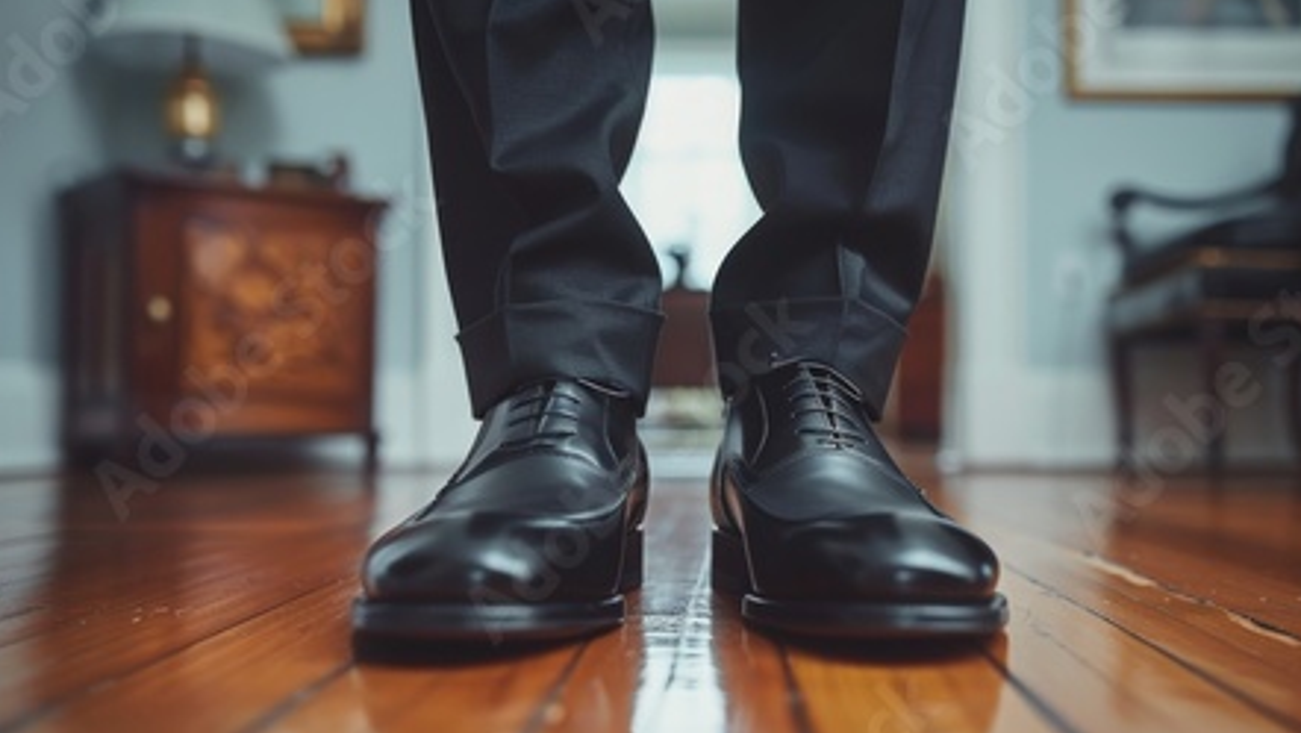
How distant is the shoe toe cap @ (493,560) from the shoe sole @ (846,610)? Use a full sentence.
distance from the shoe sole @ (846,610) to the shoe toe cap @ (493,560) is roughly 152 mm

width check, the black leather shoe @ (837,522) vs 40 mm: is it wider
yep

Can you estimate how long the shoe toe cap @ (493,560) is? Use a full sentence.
Taking its longest dimension, the shoe toe cap @ (493,560) measures about 106 mm.

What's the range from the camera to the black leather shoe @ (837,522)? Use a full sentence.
From the viewpoint of this photo, the black leather shoe @ (837,522) is 735 mm away.

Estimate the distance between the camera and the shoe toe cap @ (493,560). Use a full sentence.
The shoe toe cap @ (493,560) appears at a camera distance of 710 mm.

